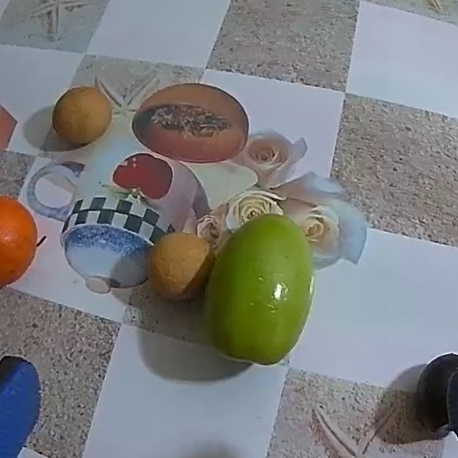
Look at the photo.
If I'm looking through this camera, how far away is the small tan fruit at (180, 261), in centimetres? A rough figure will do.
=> 17cm
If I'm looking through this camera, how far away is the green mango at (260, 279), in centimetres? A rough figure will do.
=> 16cm
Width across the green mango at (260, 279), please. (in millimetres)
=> 34mm
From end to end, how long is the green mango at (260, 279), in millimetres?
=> 51mm
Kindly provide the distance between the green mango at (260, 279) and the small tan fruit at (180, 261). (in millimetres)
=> 32mm
